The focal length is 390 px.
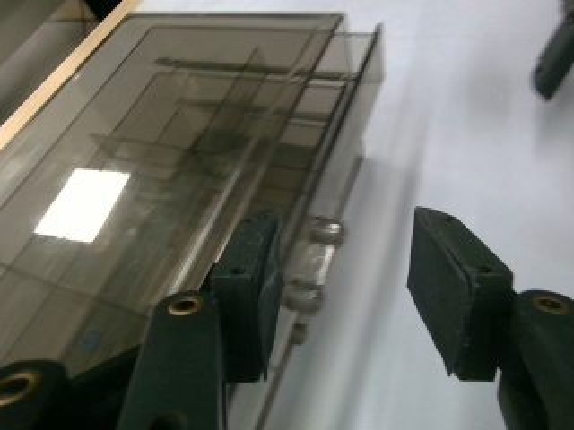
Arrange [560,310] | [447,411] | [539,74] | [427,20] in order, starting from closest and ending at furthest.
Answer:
[560,310] < [447,411] < [539,74] < [427,20]

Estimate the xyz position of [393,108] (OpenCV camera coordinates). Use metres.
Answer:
(0.078, -0.078, 0.279)

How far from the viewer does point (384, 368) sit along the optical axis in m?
0.19

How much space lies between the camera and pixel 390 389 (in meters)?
0.19

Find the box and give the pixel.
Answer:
(151, 205)

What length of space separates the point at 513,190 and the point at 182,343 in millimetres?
225

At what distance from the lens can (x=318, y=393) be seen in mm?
195

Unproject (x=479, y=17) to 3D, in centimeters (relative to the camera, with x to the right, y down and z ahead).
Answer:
(15.7, -16.2, 30.7)

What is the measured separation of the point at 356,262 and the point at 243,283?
0.16 metres

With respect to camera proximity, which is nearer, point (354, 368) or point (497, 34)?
point (354, 368)

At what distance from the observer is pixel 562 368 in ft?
0.18

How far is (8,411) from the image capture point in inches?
2.11

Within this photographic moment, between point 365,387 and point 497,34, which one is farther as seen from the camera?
point 497,34

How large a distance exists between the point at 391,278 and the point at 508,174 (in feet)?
0.33

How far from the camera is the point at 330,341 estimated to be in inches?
8.13

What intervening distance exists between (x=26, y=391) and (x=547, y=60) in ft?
0.86

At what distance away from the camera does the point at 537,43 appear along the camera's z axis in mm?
278

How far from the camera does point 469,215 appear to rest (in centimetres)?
22.4
